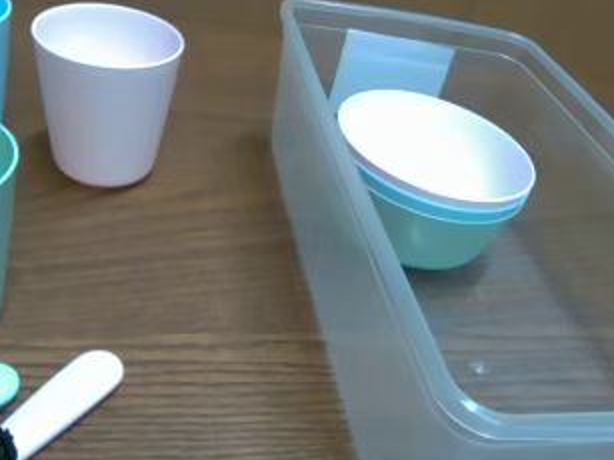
Q: Should a planner that only sees the right half of the picture be able to grasp the container at [613, 339]?
A: Yes.
Q: If the white cup were pushed to the right in the image, would it end up nearer the photo's centre?
A: Yes.
Q: Suppose two grippers wait at opposite side edges of the image. Which one, left or right, has the shorter reach to the white cup?
A: Left.
